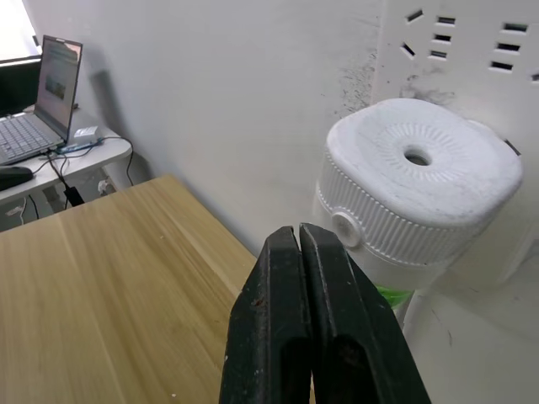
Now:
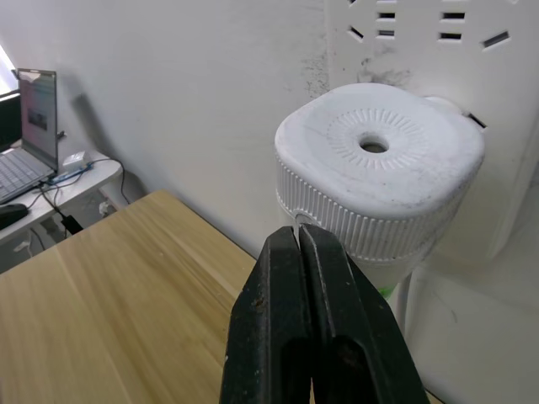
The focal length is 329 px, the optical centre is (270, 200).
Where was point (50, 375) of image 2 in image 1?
[38, 340]
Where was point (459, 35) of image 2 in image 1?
[510, 66]
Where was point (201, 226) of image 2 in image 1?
[205, 217]
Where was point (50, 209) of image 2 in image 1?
[56, 177]
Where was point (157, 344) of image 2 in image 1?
[149, 325]
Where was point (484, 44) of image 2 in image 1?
[532, 77]
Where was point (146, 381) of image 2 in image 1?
[133, 359]
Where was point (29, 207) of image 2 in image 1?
[35, 172]
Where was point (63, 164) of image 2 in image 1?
[74, 136]
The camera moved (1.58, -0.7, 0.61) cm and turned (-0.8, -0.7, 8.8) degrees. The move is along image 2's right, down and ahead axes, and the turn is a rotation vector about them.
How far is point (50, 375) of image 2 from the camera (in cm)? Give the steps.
Same point in image 1: (38, 340)
Lens distortion: small
With the camera's turn undone = (38, 340) rotated by (0.8, 0.7, -8.8) degrees = (69, 366)
Shift in x = 69 − 50 = 19 px
Pixels from centre = 69 − 270 = -201 px
Depth = (focal length × move right − pixels from centre × move ahead) ÷ shift = (329 × 1.58 − (-201) × 0.61) ÷ 19 = (519.82 − (-122.61)) ÷ 19 = 642.43 ÷ 19 = 33.8 cm
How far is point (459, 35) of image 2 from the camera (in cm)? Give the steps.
Same point in image 1: (510, 66)
Lens distortion: too large to triangulate
Depth ≈ 10.8 cm
